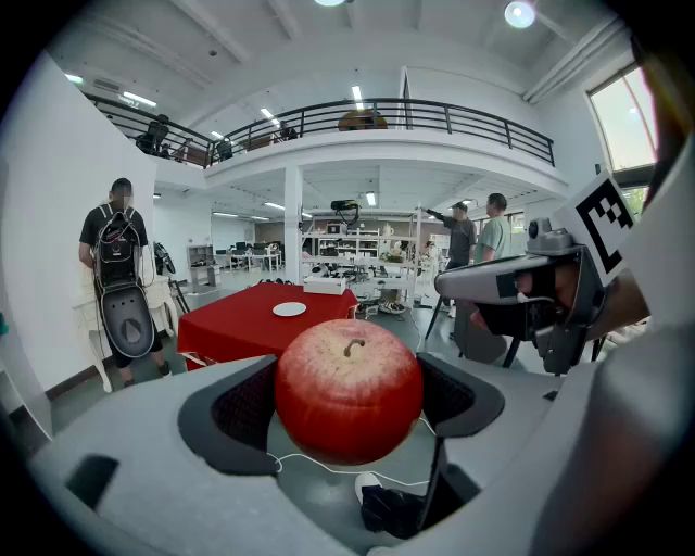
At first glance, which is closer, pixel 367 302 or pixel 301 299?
pixel 301 299

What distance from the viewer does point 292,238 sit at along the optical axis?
2.708 m

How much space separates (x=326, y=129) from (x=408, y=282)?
126.30 inches

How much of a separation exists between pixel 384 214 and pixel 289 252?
79.15 inches

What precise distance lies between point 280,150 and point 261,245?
13.617 feet

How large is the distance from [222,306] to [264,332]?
0.392 meters

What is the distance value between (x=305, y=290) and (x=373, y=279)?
7.051 feet

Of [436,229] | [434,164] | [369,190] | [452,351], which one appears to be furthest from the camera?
[436,229]

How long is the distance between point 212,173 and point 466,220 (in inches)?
198.47

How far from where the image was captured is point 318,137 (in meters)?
2.175

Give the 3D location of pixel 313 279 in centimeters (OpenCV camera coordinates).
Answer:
(-21.8, 2.7, 102.5)

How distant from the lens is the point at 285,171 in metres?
2.620

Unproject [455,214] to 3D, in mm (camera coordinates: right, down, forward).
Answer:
(1654, -936, 2165)

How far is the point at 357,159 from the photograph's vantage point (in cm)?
224.3

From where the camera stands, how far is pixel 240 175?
265.6cm

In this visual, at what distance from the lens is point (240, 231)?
17.922ft

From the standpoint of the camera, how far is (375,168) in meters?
3.065

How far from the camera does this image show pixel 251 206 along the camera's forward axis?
193.01 inches

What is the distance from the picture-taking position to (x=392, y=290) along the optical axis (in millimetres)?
2932

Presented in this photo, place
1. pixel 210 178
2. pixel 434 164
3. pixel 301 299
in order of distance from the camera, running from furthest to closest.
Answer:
pixel 210 178
pixel 434 164
pixel 301 299

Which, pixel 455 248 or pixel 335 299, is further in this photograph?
pixel 455 248

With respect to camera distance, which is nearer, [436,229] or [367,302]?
[367,302]

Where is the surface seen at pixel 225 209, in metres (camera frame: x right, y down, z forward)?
(-4.303, -2.339, 4.752)
